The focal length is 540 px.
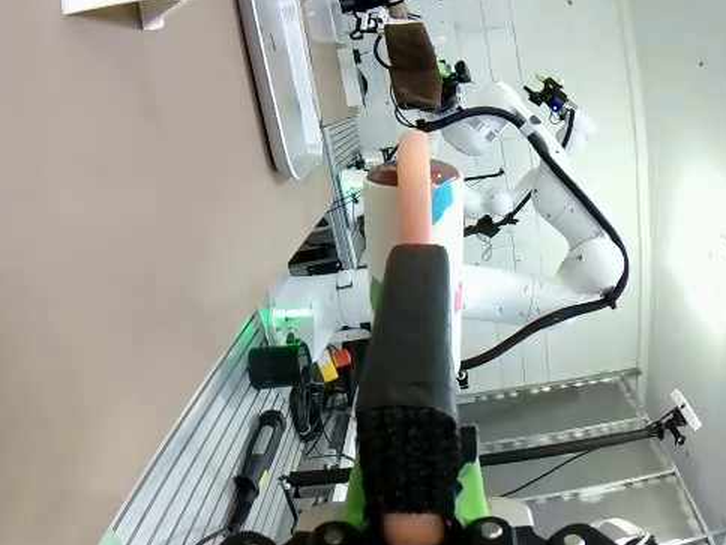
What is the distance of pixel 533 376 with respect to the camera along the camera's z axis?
4231mm

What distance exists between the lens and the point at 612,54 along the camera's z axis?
10.819 feet

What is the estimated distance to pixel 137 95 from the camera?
0.429 meters

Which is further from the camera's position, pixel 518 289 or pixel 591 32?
pixel 591 32

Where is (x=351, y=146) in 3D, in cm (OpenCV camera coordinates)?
(-5.8, -63.9, 271.3)

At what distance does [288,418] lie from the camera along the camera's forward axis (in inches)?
43.10

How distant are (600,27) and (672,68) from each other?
2.407 ft

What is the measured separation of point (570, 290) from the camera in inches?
39.97

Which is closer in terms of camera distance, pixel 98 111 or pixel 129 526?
pixel 98 111

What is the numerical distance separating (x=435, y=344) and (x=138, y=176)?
0.384 m

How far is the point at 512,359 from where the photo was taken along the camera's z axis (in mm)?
4222

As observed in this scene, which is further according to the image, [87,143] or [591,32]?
[591,32]

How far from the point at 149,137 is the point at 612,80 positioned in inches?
145.20

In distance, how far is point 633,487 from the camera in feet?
9.840

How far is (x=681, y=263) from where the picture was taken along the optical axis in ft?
10.113

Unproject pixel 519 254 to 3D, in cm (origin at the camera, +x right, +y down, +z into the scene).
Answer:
(112.0, -13.3, 378.9)

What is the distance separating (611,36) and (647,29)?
0.356 m
